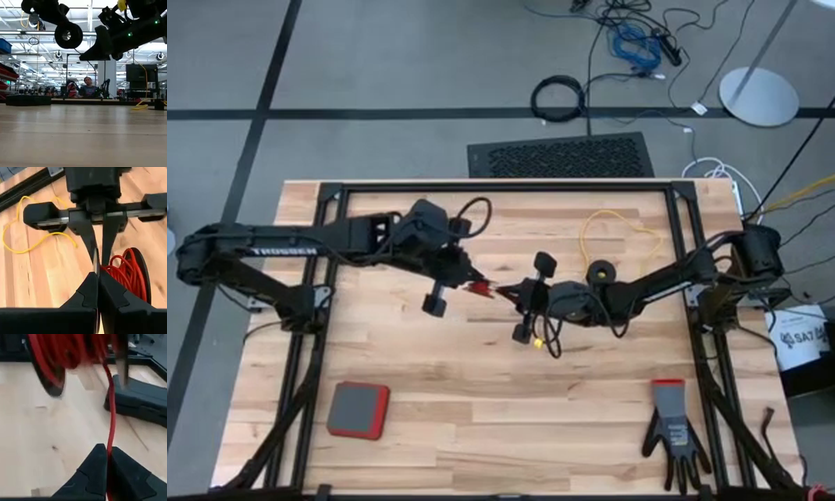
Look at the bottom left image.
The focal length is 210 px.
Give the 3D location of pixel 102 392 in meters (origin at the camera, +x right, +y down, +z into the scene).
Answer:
(0.040, -0.051, 0.427)

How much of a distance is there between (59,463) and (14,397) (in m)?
0.163

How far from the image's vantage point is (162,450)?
319 millimetres

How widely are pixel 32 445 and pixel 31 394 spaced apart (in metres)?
0.126

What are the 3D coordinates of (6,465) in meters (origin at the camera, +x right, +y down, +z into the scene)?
(-0.094, 0.059, 0.254)

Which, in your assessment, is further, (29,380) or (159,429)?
(29,380)

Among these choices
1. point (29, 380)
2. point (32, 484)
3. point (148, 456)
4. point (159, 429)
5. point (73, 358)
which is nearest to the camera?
point (73, 358)

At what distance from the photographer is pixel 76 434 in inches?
12.47

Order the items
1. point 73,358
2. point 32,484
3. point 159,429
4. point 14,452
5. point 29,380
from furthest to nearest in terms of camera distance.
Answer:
point 29,380 > point 159,429 > point 14,452 > point 32,484 > point 73,358

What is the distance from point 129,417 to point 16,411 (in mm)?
196

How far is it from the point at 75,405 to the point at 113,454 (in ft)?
0.946

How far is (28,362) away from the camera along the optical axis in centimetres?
47.7

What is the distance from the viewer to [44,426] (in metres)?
0.320

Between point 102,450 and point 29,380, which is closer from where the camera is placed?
point 102,450

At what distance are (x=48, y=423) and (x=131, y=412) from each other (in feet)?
0.479

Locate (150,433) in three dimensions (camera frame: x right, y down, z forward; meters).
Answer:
(0.115, 0.027, 0.349)

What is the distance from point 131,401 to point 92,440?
104 millimetres

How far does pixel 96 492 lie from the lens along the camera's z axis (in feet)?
0.198

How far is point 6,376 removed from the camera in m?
0.413

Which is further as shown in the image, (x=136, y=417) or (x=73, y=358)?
(x=136, y=417)

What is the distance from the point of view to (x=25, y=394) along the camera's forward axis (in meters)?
0.378

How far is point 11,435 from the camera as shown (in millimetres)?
295

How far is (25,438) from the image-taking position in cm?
29.3
